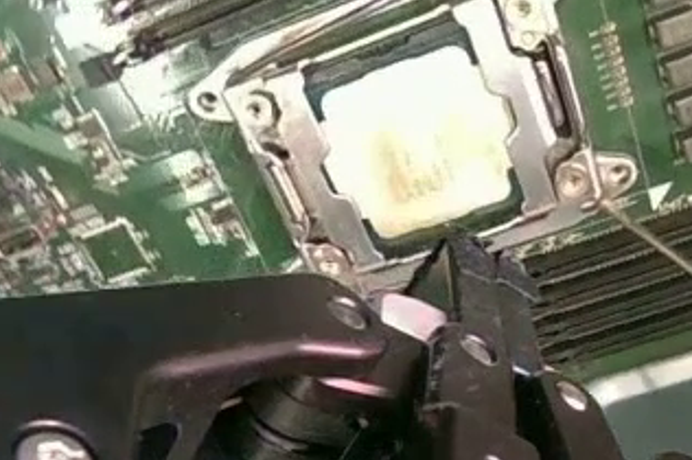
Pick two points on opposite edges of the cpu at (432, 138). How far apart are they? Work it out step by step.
Physical span ~ 4.7 cm
Edge pixels: (328, 175), (502, 114)
Apparent span = sqrt((502 - 328)**2 + (175 - 114)**2) = 184 px
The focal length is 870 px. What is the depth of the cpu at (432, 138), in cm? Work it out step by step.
Distance = focal length * physical span / apparent span = 870 * 4.7 / 184 = 22.2 cm
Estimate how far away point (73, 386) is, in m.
0.077
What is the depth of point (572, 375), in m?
0.265
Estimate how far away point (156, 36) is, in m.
0.211
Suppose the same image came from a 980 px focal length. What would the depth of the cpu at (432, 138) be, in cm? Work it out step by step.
Distance = focal length * physical span / apparent span = 980 * 4.7 / 184 = 25.0 cm
